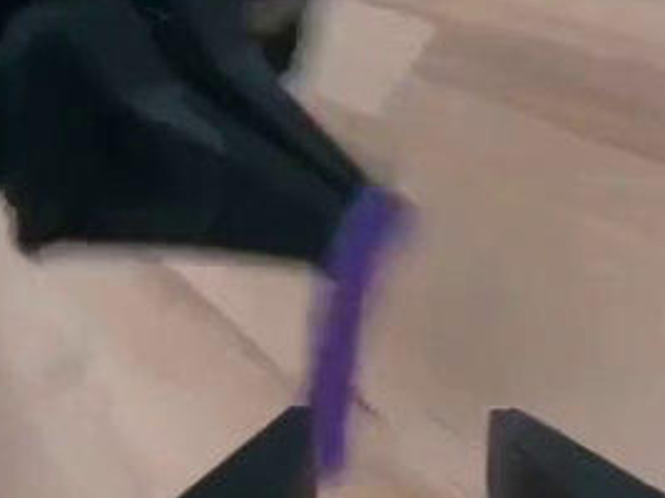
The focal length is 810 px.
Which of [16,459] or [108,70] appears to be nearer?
[108,70]

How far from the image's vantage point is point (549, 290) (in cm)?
22.5

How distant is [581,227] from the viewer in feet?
0.75

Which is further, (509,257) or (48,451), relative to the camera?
(48,451)

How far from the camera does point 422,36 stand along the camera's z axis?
0.31 meters

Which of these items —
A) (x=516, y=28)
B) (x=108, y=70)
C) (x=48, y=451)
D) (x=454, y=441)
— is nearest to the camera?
(x=108, y=70)

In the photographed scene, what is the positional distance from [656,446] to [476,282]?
7.3cm

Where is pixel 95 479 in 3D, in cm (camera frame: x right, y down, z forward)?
(-9.4, 9.2, 31.6)

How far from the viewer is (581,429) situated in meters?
0.20

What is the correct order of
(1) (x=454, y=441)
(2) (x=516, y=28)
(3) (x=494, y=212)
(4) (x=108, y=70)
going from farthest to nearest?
(2) (x=516, y=28), (3) (x=494, y=212), (1) (x=454, y=441), (4) (x=108, y=70)

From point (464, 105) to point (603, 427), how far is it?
124mm

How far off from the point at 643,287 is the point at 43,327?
29.0 cm

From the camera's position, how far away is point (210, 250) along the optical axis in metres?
0.18

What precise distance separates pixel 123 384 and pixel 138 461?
0.04 m

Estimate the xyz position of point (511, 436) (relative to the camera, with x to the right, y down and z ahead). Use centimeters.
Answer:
(2.1, 2.2, 9.3)

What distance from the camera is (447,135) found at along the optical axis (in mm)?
276

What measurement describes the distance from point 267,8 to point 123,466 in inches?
7.09

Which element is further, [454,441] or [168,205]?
[454,441]

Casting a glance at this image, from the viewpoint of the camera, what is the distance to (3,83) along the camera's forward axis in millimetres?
163

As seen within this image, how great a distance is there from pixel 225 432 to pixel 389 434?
0.233 feet

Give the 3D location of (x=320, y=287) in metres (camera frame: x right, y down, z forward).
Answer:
(-0.004, 0.014, 0.283)

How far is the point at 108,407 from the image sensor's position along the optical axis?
331mm

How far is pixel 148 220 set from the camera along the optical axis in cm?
18.3
